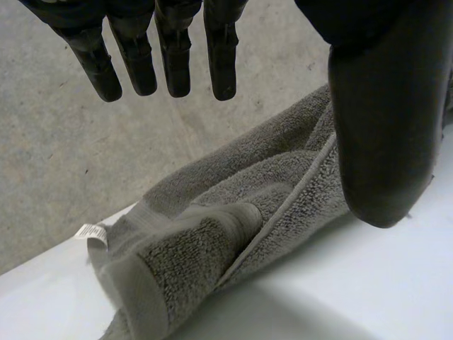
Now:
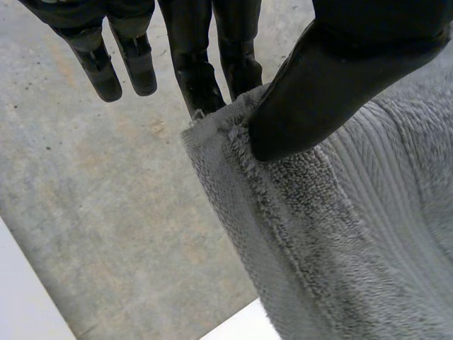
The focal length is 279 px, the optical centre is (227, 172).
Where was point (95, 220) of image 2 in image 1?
out of view
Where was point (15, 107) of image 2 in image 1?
out of view
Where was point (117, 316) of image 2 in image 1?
out of view
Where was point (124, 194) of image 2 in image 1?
out of view
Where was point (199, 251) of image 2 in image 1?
[21, 169]
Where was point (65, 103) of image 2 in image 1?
out of view
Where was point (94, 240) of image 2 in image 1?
out of view
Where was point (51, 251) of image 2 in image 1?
out of view
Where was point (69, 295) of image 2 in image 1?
out of view
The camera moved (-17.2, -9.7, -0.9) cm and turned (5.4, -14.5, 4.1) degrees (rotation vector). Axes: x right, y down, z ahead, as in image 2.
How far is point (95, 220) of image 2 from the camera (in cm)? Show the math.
Same point in image 1: out of view, so can't triangulate
Depth ~ 52.8 cm
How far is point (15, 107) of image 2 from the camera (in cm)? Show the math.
Same point in image 1: out of view, so can't triangulate
Depth ~ 50.8 cm
